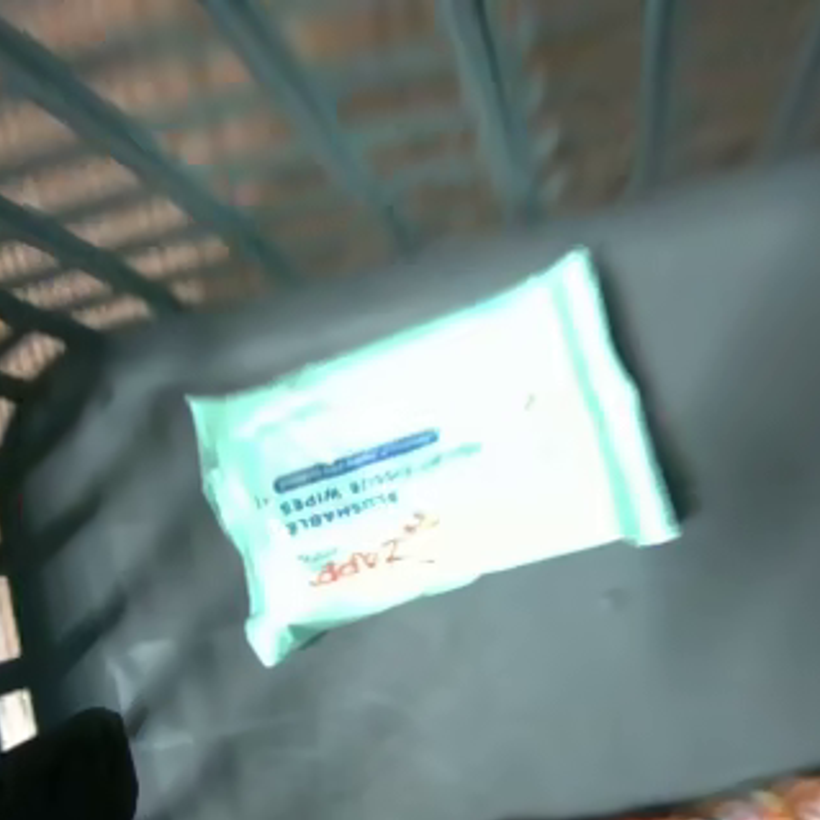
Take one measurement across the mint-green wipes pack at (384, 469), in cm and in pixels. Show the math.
True span ≈ 13.1 cm
Edge pixels: (218, 522), (640, 389)
Span in pixels = sqrt((640 - 218)^2 + (522 - 389)^2) = 442 px
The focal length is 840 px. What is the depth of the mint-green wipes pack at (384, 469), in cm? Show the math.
Depth = focal length * true span / span in pixels = 840 * 13.1 / 442 = 24.9 cm
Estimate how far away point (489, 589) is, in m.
0.25
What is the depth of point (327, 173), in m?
0.19
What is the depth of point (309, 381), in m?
0.25
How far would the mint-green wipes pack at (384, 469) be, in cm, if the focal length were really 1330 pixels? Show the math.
Depth = focal length * true span / span in pixels = 1330 * 13.1 / 442 = 39.4 cm
